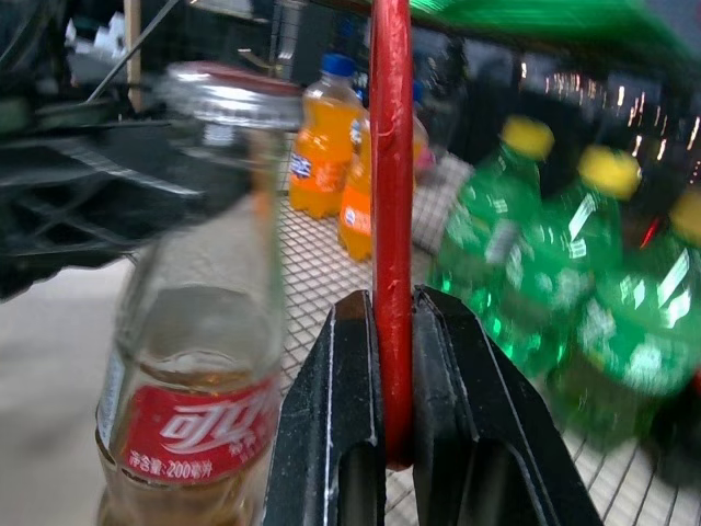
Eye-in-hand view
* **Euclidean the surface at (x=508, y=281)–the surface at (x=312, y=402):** 255 millimetres.
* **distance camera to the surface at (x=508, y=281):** 292 millimetres.
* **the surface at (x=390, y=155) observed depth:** 75 millimetres.
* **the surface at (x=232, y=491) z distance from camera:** 137 millimetres.
